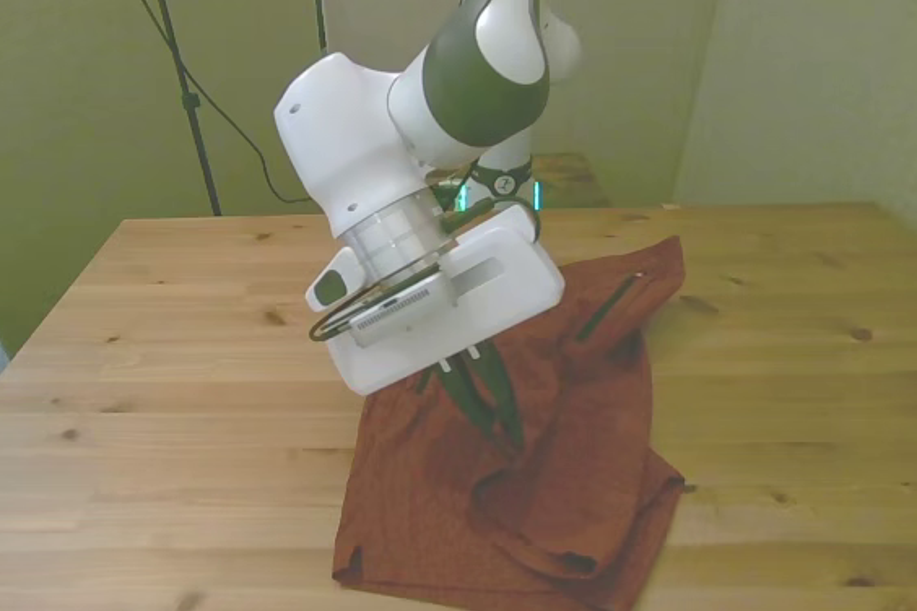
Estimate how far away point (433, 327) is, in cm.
50.7
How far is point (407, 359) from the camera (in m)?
0.521
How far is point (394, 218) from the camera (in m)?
0.478
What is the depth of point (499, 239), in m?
0.472
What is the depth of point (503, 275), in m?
0.478
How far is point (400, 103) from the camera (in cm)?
51.0
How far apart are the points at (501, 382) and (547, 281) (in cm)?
10.2
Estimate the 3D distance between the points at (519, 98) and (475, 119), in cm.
3.4
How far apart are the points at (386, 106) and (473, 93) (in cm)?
10.2
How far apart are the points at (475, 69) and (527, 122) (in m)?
0.060
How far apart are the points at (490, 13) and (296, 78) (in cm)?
15.1
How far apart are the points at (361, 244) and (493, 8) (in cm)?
19.8
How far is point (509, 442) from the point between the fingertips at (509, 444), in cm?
1.3
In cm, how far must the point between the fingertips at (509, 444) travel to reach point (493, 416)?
3.2
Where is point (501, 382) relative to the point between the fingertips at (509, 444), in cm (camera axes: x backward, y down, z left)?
0.6, -5.2, 0.8
